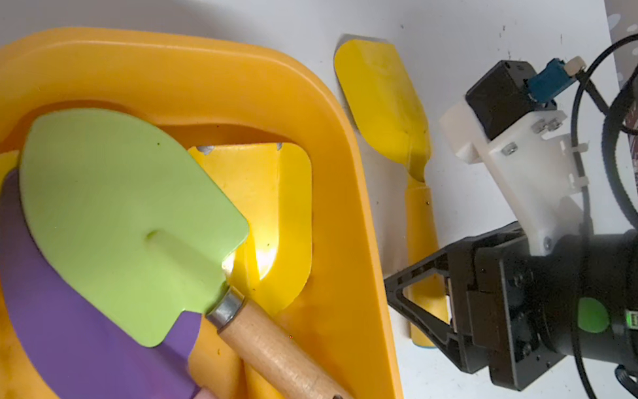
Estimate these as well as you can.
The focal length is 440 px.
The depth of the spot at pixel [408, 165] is 30 centimeters.
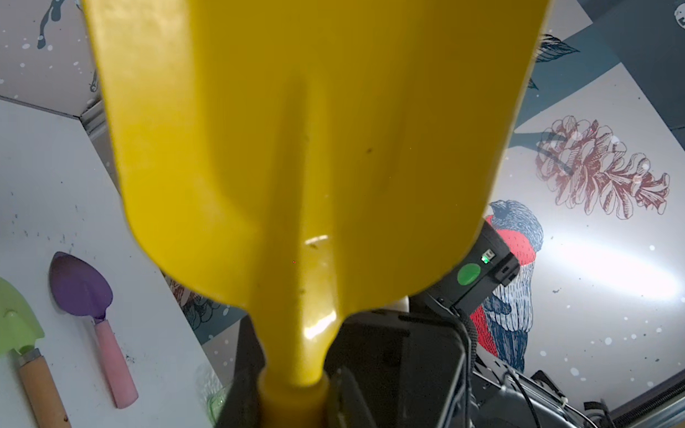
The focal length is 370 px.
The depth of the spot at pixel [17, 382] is 36 centimeters.
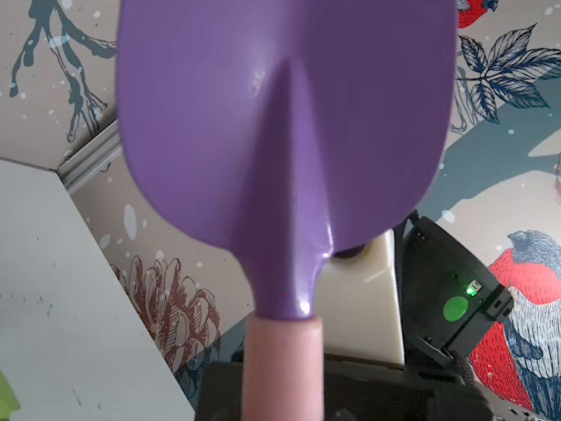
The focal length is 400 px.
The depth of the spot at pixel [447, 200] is 73 centimeters.
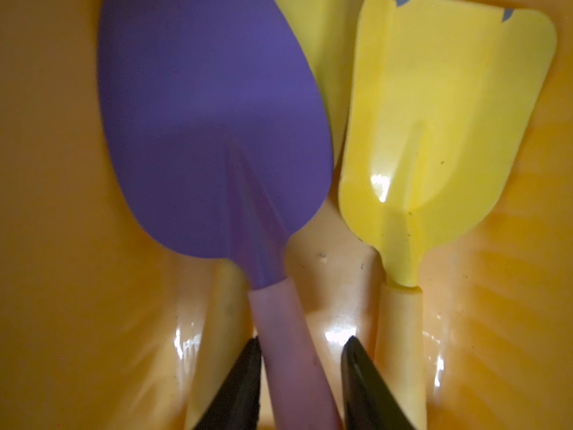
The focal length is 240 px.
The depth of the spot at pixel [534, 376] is 8 centimeters.
